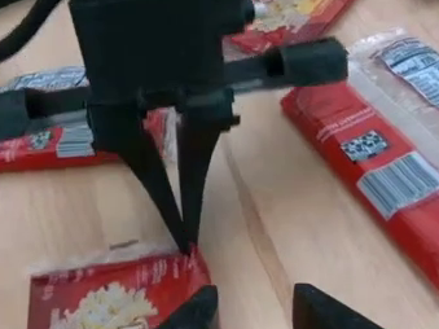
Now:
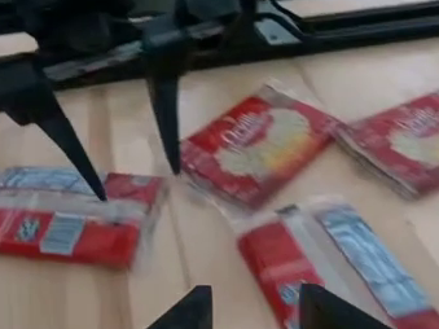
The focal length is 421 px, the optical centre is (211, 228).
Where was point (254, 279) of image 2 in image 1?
[309, 144]
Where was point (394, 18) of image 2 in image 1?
out of view
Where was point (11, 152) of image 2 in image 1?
[9, 64]
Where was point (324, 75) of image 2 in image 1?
out of view
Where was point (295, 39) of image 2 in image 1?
out of view
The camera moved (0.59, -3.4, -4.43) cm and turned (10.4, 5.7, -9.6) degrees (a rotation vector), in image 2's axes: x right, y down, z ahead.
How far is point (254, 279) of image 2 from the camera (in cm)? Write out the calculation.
Match in image 1: (309, 144)
Lens distortion: small
With the camera's turn undone = (309, 144) rotated by (-10.4, -5.7, 9.6) degrees = (270, 235)
Shift in y = 235 − 279 = -44 px
Pixels from centre = 235 − 228 = 7 px
Depth = (focal length × move down − pixels from centre × move ahead) / shift = (421 × (-3.4) − 7 × (-4.43)) / (-44) = (-1431.4 − (-31.01)) / (-44) = -1400.39 / (-44) = 31.8 cm
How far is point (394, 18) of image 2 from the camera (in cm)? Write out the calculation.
Match in image 1: out of view, so can't triangulate
Depth ≈ 57.5 cm
